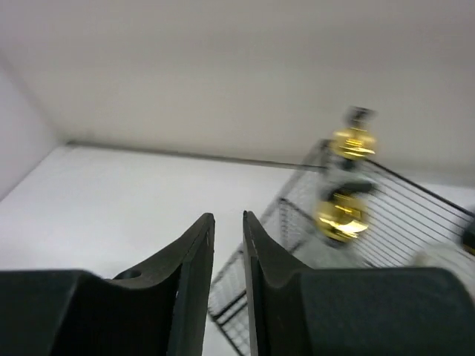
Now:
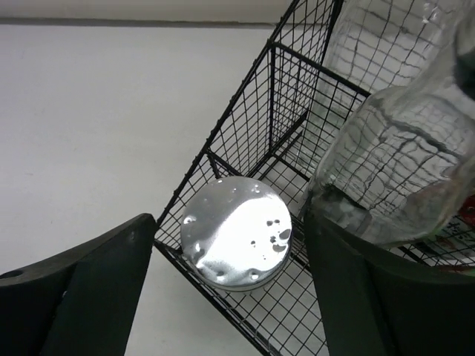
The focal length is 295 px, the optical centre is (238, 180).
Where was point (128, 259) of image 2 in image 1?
on the gripper
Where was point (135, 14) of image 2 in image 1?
[206, 151]
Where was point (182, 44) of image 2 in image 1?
[235, 174]
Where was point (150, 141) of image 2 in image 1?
hidden
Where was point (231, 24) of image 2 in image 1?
[270, 163]
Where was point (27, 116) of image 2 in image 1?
[125, 212]
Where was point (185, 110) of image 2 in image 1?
[231, 220]
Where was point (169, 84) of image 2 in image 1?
[223, 201]
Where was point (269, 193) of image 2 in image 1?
hidden
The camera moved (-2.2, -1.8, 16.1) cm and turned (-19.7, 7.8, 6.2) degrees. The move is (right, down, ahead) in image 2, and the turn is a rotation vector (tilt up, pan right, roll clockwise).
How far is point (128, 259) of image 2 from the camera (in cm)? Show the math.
In image 1: it moves with the camera, so can't triangulate
Depth ≈ 11.6 cm
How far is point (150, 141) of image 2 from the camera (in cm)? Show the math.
In image 1: hidden, so can't triangulate
Depth ≈ 38.9 cm
